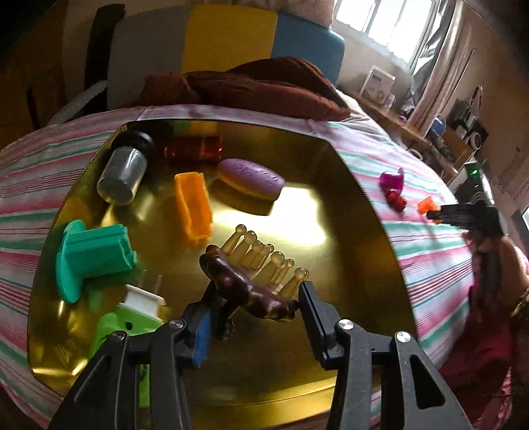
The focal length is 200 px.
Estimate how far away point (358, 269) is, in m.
0.188
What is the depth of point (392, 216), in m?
0.280
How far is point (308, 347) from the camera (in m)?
0.139
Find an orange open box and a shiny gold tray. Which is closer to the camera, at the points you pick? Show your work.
Orange open box: at (193, 207), depth ≈ 16.4 cm
Shiny gold tray: at (347, 212), depth ≈ 21.1 cm
Depths: 16.4 < 21.1
Closer: orange open box
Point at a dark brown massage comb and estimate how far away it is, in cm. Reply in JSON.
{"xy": [245, 288], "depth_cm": 9.4}
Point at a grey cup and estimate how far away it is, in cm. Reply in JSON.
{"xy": [122, 175], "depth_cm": 14.4}
